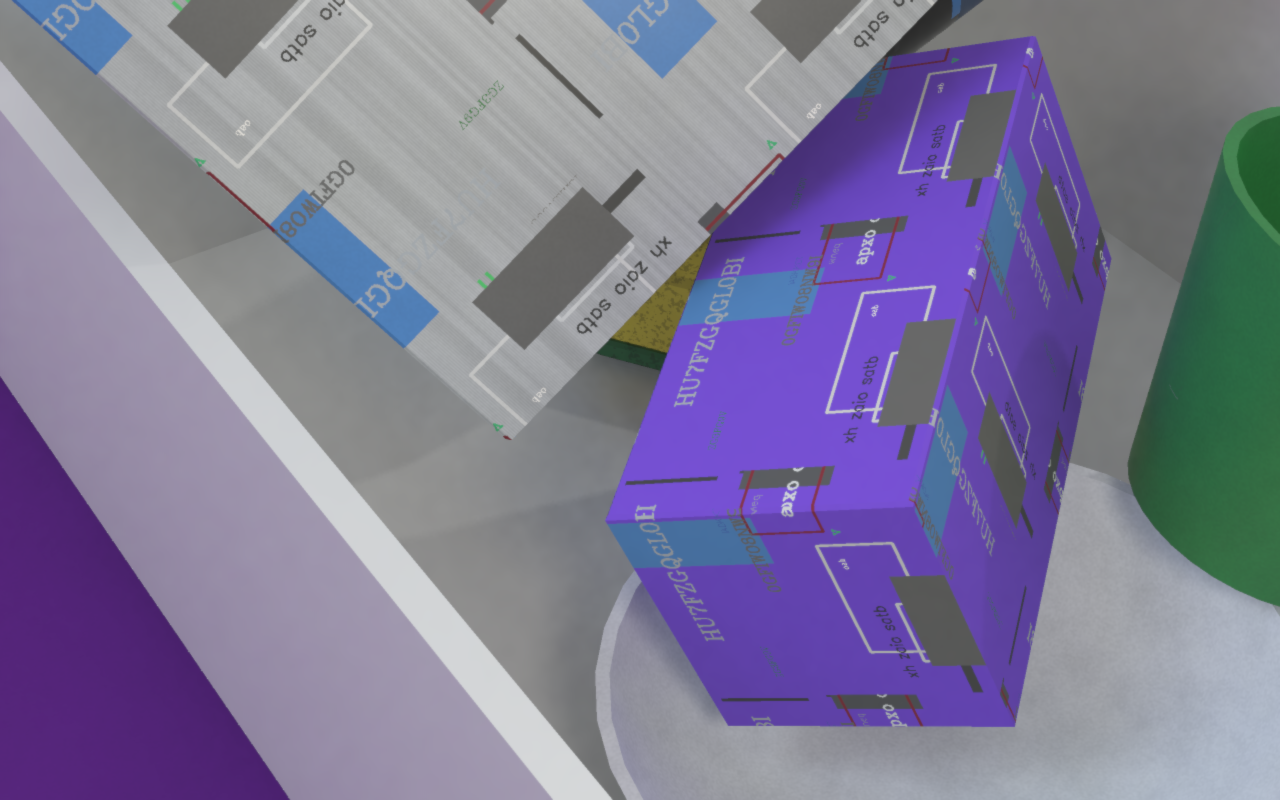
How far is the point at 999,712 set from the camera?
0.442m

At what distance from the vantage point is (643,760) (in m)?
0.465

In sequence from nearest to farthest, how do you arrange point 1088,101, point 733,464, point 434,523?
point 733,464 < point 434,523 < point 1088,101

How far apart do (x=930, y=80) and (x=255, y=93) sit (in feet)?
0.485

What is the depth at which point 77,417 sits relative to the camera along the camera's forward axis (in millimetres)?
542

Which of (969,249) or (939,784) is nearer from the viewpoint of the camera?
(969,249)

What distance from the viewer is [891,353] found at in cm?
43.2

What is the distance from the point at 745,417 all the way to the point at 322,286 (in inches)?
9.12

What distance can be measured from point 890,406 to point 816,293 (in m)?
0.041

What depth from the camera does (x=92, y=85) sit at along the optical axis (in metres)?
0.599

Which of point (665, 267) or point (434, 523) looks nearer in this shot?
point (665, 267)

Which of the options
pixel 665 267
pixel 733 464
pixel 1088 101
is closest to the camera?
pixel 733 464

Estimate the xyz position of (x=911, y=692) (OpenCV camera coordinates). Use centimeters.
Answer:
(5.4, 5.8, 44.5)

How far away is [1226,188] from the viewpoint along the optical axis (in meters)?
0.444

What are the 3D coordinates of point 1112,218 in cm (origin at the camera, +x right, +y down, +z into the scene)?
(13.7, -5.3, 64.7)

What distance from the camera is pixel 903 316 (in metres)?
0.438

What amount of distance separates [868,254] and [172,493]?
0.521ft

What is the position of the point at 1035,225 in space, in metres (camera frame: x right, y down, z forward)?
(0.084, -0.037, 0.478)

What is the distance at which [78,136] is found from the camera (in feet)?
1.984

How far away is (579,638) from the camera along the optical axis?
528mm

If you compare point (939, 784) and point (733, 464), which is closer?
point (733, 464)

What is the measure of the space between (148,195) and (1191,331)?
306 millimetres

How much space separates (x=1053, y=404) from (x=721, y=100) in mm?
99
